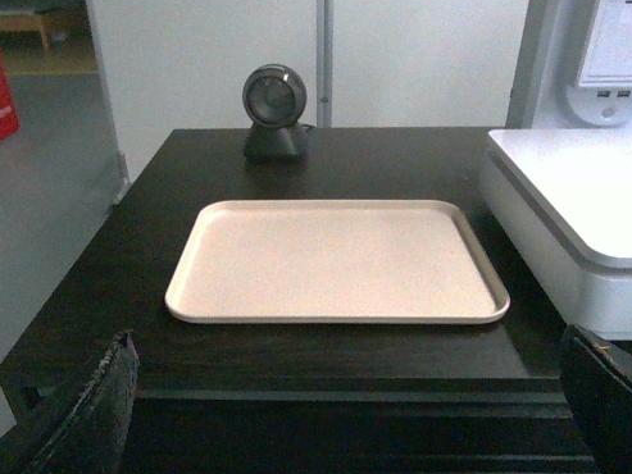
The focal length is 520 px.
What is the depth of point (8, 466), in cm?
6.8
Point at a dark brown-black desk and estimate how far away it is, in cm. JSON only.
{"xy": [300, 365], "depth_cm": 40.0}
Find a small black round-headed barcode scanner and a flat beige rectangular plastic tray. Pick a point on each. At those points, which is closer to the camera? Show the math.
Small black round-headed barcode scanner: at (276, 112), depth ~ 74.4 cm
Flat beige rectangular plastic tray: at (337, 261), depth ~ 52.4 cm
Depths: 52.4 < 74.4
Answer: flat beige rectangular plastic tray
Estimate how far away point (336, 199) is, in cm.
65.4
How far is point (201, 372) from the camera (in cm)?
39.7
